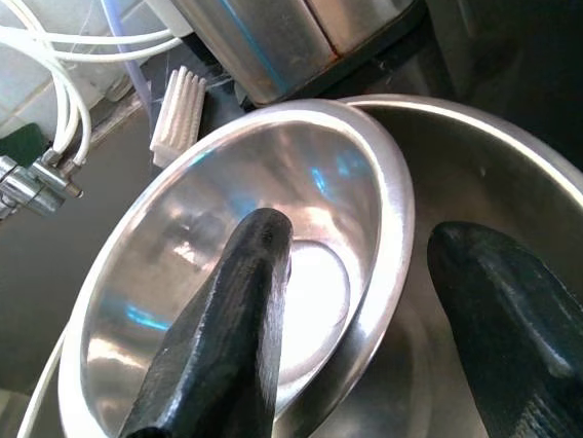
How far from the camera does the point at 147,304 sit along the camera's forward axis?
0.511ft

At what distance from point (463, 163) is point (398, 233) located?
42 mm

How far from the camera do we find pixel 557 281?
0.217ft

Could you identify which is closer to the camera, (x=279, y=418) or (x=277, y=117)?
(x=279, y=418)

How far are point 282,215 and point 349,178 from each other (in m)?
0.042

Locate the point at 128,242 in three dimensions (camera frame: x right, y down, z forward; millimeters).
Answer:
(-62, 9, 159)

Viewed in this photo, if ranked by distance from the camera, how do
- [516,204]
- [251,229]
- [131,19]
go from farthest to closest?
[131,19] > [516,204] > [251,229]

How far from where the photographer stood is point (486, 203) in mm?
116

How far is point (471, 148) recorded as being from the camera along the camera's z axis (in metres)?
0.113

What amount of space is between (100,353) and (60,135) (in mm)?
245

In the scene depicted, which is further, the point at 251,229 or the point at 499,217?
the point at 499,217

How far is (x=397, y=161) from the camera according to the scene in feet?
0.344

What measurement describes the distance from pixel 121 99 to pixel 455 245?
1.352 feet

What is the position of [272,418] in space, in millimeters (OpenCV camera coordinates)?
(-3, 34, 71)

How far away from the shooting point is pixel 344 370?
0.266ft

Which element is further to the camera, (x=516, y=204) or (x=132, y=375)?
(x=132, y=375)

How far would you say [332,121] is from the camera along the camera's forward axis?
12.1 centimetres

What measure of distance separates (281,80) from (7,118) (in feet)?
1.140

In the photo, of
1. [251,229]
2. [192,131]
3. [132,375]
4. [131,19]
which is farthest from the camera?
[131,19]

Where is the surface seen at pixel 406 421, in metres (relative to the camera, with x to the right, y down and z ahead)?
(0.032, 0.055, 0.112)

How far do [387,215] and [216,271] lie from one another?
0.140ft

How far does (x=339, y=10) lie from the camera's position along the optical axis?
0.659ft

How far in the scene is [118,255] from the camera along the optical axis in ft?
0.517
